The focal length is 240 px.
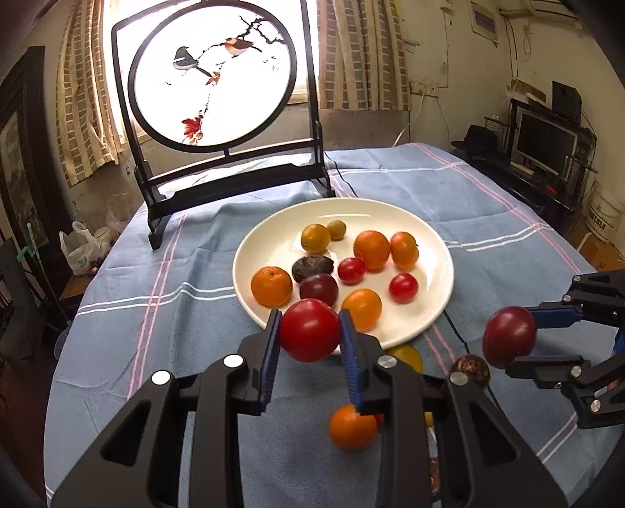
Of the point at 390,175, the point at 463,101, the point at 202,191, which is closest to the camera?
the point at 202,191

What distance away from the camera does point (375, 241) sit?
257mm

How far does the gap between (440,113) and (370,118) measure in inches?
17.52

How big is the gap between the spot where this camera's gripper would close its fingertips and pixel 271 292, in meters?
0.109

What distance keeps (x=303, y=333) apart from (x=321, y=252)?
0.218m

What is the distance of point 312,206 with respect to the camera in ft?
1.185

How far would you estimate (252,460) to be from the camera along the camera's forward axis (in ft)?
0.433

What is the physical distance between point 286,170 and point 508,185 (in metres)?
1.024

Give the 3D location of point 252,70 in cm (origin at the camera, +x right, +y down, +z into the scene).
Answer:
(-9.6, -31.6, 30.9)

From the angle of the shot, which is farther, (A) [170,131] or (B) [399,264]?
(A) [170,131]

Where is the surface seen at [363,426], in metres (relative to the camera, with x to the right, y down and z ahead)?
(0.038, 0.116, 0.132)

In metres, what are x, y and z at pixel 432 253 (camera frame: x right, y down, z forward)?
(0.151, -0.004, 0.268)

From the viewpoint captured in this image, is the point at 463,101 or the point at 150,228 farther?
the point at 463,101

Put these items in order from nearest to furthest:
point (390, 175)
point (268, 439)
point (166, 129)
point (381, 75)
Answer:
point (268, 439)
point (166, 129)
point (390, 175)
point (381, 75)

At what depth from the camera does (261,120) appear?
37.1cm

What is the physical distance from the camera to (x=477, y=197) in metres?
0.408

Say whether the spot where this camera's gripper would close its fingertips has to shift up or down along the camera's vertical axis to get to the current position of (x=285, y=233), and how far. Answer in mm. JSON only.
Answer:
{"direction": "up", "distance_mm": 68}

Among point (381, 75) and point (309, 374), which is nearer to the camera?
point (309, 374)

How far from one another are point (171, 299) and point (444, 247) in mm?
342

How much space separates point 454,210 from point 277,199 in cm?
34.2

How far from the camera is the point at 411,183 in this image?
47.3cm

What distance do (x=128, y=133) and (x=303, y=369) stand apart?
18.02 inches

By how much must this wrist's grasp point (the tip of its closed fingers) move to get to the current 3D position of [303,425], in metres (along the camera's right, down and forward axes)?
(-0.004, 0.099, 0.026)

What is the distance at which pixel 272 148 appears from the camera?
40.1 cm

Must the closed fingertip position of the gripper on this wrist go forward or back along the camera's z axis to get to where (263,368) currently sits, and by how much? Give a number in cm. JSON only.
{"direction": "back", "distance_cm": 5.3}

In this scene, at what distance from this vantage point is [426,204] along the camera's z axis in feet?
1.320

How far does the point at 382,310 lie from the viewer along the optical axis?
0.763ft
